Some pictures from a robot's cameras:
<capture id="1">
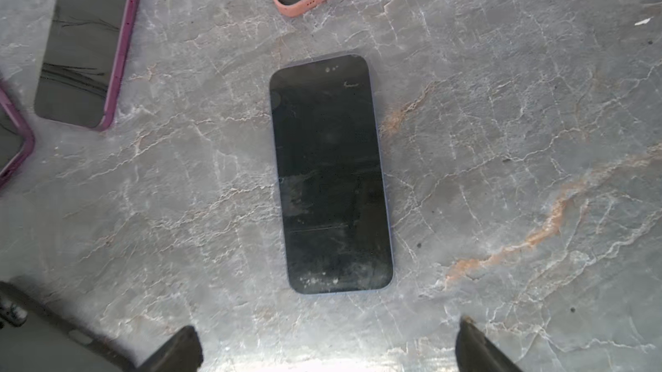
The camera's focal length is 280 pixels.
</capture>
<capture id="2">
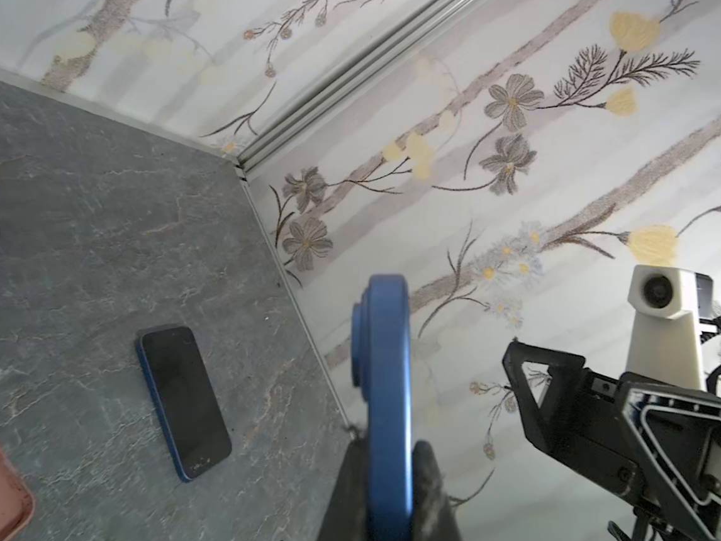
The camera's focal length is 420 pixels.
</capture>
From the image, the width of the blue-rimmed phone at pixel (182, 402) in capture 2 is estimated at 6 centimetres.
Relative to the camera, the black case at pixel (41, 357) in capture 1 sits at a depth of 22 centimetres.
